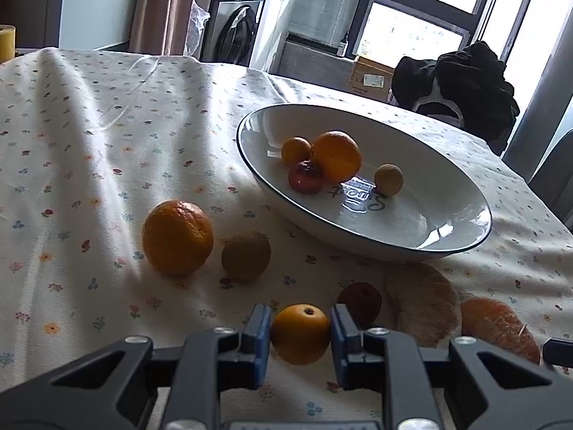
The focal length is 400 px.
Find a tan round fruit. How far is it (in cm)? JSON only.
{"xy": [388, 179], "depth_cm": 32.1}
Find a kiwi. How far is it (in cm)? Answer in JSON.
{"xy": [246, 255], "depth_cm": 20.8}
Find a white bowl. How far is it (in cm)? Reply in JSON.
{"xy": [435, 231], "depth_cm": 29.7}
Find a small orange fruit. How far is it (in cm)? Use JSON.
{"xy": [300, 333], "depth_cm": 12.5}
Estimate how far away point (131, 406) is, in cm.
7.0
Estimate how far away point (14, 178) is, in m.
0.220
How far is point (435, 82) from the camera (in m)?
1.202
